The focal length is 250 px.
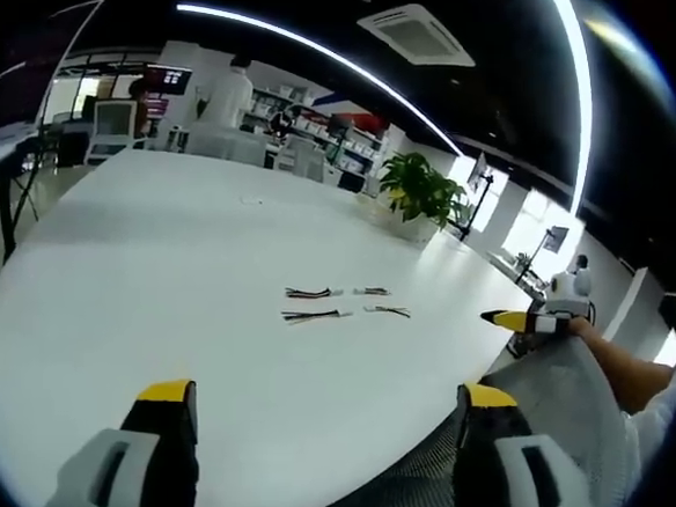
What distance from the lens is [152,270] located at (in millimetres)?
235

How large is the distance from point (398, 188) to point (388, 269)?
40.8 centimetres

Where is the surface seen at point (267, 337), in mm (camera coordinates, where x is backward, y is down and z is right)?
(-233, 85, -72)

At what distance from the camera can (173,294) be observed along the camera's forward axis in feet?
0.724

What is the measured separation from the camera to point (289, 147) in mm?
2768

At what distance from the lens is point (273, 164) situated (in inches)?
116.00

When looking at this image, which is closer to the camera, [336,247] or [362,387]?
[362,387]

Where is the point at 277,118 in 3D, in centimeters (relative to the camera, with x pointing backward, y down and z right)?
(-457.9, -292.0, -127.2)

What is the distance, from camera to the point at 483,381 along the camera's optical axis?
1.006 feet

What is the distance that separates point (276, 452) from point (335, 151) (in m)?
4.729

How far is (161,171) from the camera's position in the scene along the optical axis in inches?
22.17

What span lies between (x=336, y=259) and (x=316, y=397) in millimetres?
309

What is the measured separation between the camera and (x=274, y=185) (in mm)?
863

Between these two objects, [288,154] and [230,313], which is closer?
[230,313]

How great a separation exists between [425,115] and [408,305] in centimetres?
524.6

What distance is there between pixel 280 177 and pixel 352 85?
5.008 m

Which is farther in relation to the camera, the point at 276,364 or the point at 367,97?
the point at 367,97

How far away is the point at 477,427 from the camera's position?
0.200 feet

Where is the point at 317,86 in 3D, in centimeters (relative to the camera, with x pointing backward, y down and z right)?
(-487.7, -404.0, -45.1)

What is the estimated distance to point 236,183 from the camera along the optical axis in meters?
0.706

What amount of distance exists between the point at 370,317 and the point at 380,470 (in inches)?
8.74

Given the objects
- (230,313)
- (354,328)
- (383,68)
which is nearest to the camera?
(230,313)

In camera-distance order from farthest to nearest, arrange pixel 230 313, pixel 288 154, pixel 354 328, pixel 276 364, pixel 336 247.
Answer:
pixel 288 154, pixel 336 247, pixel 354 328, pixel 230 313, pixel 276 364
